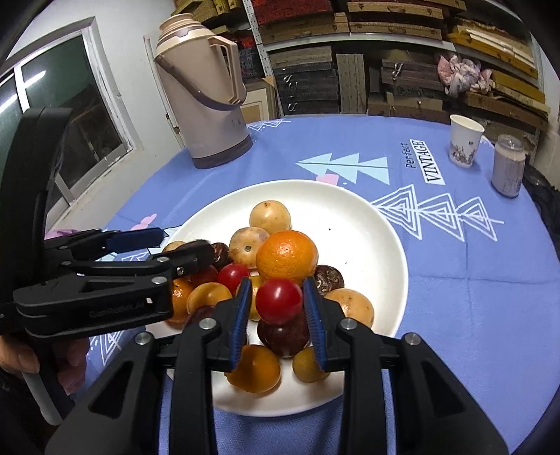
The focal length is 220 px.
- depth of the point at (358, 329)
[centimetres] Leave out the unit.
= 7.3
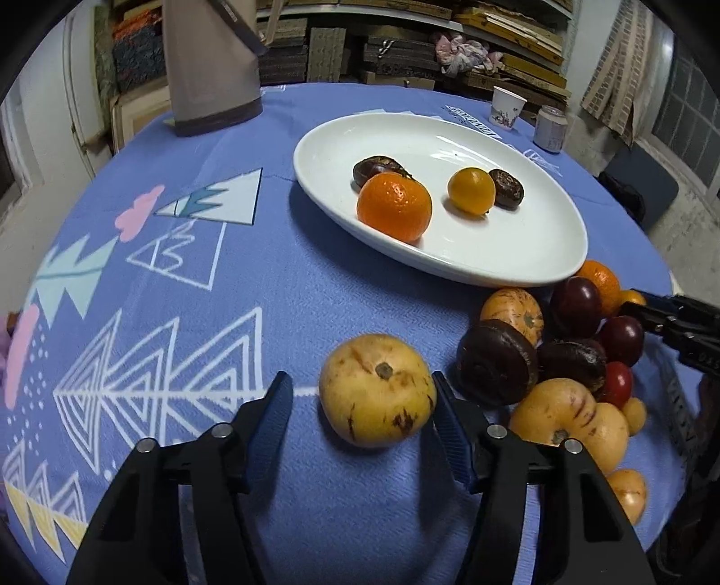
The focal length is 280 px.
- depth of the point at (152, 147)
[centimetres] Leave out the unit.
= 28.5
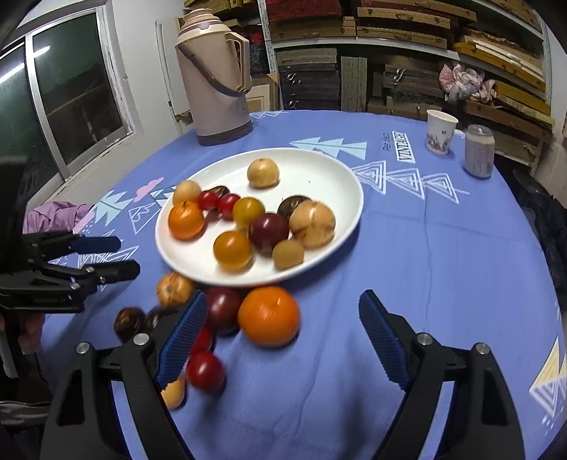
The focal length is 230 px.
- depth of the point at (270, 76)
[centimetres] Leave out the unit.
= 120.5
